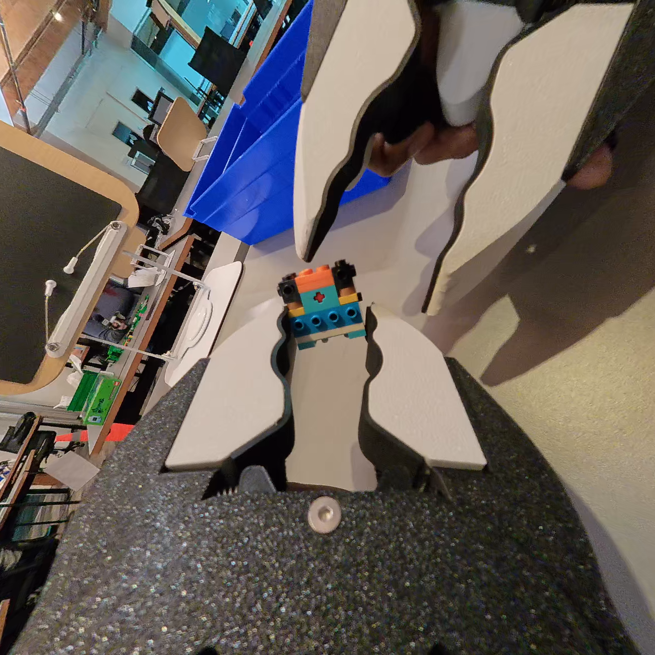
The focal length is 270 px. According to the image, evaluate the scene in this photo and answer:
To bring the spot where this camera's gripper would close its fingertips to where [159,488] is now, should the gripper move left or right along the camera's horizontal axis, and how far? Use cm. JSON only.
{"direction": "left", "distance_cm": 3.5}

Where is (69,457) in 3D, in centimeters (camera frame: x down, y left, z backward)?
(148.1, 294.1, -312.7)

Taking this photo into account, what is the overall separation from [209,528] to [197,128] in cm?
225.4

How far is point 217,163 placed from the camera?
0.42 m

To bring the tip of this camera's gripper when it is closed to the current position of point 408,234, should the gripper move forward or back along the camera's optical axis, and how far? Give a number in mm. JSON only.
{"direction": "forward", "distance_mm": 73}

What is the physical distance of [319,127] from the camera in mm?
100

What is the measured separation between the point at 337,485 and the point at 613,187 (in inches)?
8.73

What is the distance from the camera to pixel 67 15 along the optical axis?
15.959 feet

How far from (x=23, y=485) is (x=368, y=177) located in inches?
179.37

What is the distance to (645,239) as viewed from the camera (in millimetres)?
119

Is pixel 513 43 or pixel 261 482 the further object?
pixel 513 43

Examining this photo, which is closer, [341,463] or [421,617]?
[421,617]

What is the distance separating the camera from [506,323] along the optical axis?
0.15 meters

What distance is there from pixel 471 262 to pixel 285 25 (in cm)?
305.4

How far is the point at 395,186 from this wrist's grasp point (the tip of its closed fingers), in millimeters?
170

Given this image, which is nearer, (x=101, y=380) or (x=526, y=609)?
(x=526, y=609)

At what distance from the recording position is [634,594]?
0.09 metres

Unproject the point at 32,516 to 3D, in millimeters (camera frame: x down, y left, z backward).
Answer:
(2809, 4375, -4081)

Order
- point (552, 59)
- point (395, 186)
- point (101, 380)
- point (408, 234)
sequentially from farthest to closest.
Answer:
point (101, 380), point (395, 186), point (408, 234), point (552, 59)

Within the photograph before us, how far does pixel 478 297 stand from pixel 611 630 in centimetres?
14.3

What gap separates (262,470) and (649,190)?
0.642 feet

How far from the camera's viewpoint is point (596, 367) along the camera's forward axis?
0.12 metres

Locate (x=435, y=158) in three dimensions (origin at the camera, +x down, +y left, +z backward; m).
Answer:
(-0.093, -0.060, -0.151)

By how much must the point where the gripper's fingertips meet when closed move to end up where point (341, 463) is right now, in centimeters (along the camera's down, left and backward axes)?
(10.0, -1.0, -4.0)

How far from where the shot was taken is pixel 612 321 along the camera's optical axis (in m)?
0.12

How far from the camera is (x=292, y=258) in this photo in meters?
0.34

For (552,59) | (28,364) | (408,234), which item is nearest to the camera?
(552,59)
